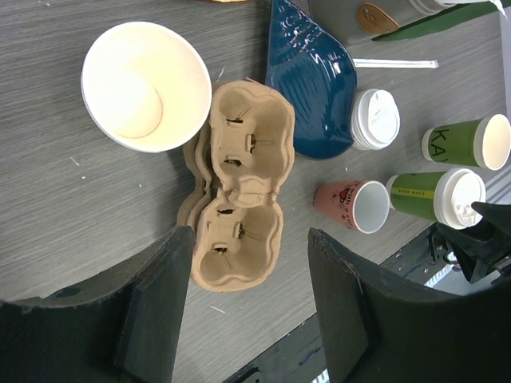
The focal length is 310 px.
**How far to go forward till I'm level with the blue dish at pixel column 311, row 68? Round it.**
The blue dish at pixel column 311, row 68: 31cm.

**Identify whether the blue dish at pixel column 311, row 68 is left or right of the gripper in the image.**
Right, no doubt.

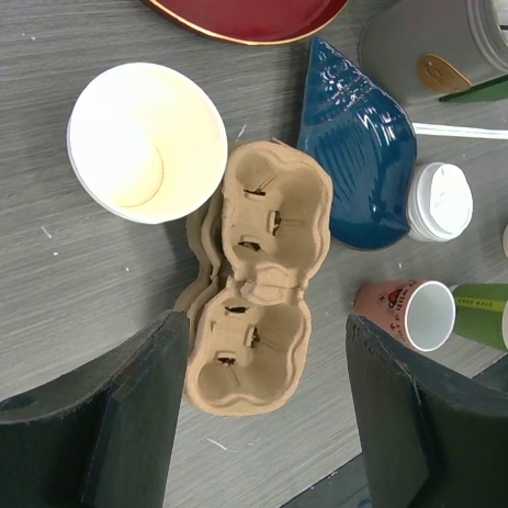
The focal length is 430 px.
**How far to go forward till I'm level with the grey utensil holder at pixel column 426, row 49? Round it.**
The grey utensil holder at pixel column 426, row 49: 32cm.

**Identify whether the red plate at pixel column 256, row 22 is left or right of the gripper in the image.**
Left, no doubt.

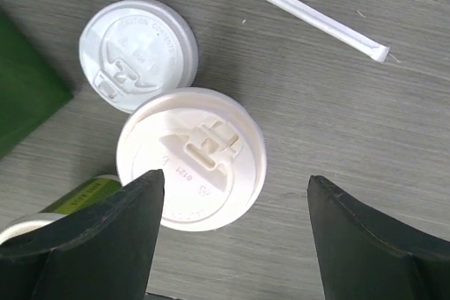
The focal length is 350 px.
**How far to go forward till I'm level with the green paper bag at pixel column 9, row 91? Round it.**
The green paper bag at pixel column 9, row 91: 9cm.

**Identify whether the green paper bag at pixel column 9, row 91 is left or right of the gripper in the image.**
Left, no doubt.

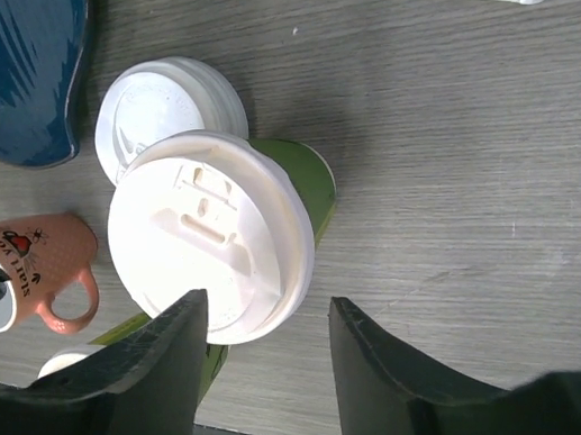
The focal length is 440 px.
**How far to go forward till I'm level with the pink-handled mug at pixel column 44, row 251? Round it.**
The pink-handled mug at pixel column 44, row 251: 10cm.

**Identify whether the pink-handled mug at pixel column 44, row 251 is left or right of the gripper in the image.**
Left, no doubt.

